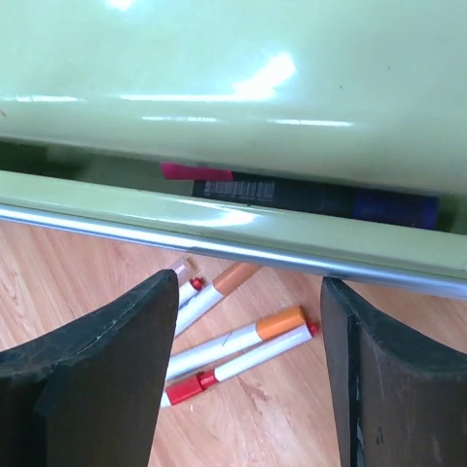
After a 2.3 cm push forward along its pointing axis, is the end effector still shy of the pale tube-shaped pen @ 264,330? Yes or no? -> yes
Estimate the left/right move needed to align the gripper with the pale tube-shaped pen @ 264,330. Give it in cm. Number only. Use signs: + is right. -> +0.6
